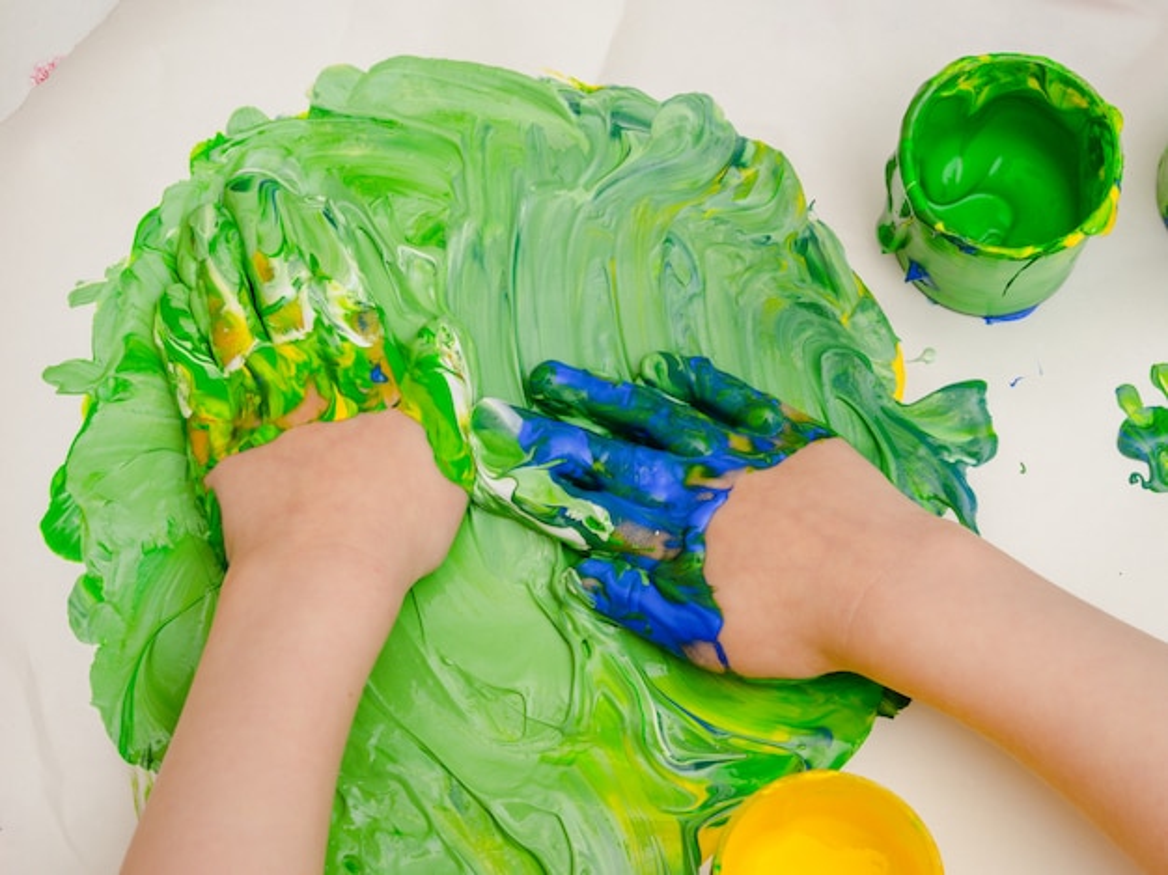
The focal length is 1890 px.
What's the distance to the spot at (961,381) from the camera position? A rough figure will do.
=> About 0.52m from the camera.
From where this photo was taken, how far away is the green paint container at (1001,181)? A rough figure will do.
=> 0.52m, roughly.
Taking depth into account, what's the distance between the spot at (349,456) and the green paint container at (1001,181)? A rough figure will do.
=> That's roughly 0.19m.
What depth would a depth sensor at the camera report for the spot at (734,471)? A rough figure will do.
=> Around 0.49m.
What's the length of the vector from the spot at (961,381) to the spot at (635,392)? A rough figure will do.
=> 0.09m or so.
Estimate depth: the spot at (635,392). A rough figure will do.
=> Depth: 0.50m.
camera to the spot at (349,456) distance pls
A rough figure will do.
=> The depth is 0.49m.
